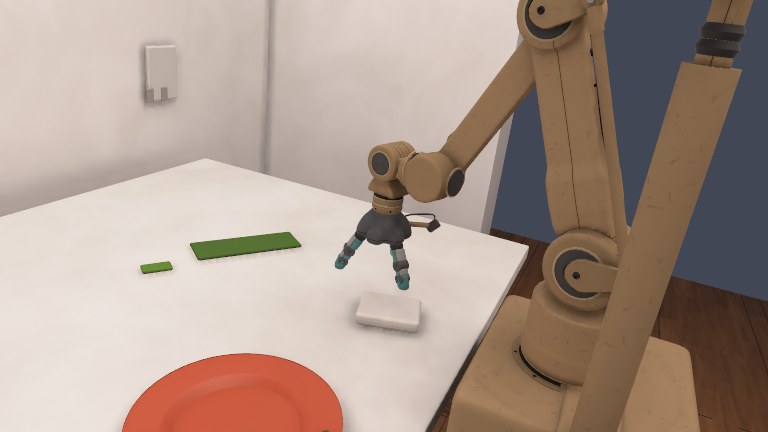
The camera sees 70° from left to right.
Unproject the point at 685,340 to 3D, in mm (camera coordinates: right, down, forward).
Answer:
(1450, 599, 2619)

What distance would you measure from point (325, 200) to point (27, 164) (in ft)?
2.75

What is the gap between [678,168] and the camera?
53.6 centimetres

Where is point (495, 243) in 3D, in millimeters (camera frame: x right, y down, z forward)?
(321, 79, 1569)

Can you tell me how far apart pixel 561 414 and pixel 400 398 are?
0.894ft

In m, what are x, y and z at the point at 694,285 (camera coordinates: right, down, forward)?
(1.830, 0.410, 3.209)

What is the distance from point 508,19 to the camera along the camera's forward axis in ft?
6.22

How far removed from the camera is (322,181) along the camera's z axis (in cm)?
242.2

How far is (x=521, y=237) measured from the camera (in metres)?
3.60

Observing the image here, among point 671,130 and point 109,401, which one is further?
point 109,401

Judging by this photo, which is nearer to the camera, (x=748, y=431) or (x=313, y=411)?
(x=313, y=411)

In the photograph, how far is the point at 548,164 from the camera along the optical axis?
795 millimetres

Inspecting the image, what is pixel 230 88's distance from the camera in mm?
2185

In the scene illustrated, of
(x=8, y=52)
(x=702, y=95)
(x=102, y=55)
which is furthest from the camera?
(x=102, y=55)

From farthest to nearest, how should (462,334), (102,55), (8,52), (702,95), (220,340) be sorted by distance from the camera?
(102,55) > (8,52) > (462,334) > (220,340) > (702,95)

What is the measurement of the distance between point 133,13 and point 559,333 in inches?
62.44

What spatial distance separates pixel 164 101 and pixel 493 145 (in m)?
1.19

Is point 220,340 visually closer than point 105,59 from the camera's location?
Yes

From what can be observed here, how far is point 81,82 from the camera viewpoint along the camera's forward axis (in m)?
1.59

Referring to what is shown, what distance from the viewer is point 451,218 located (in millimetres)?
2211

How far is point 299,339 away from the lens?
3.390 ft

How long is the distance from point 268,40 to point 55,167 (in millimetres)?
1066

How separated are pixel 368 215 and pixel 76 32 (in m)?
1.10
